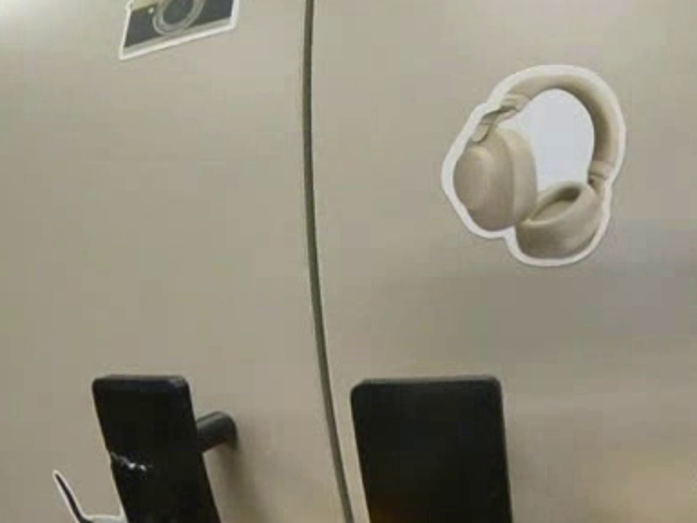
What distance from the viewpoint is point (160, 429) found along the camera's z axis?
0.121 m

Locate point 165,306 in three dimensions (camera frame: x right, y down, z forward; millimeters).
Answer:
(-56, 14, 169)

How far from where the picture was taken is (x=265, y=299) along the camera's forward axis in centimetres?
15.7

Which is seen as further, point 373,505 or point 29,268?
point 29,268

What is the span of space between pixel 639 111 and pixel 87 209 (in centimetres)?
17.1

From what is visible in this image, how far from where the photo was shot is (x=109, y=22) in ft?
0.626

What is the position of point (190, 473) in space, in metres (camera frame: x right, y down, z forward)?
(-0.038, 0.052, 0.120)

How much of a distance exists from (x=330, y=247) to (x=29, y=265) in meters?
0.123

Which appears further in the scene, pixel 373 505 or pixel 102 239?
pixel 102 239

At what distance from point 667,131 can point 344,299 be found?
94 millimetres

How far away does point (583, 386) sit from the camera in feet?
0.415

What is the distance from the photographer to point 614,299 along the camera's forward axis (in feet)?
0.410

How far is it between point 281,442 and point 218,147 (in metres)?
0.096

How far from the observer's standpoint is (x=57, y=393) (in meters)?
0.186

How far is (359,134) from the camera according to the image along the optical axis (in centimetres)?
15.0

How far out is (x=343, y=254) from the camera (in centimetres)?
15.0

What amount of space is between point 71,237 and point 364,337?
11.3 cm

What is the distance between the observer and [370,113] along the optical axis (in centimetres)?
15.0

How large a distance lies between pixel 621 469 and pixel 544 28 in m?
0.131

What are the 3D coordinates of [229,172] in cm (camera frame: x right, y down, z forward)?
(-3.5, -2.9, 16.4)
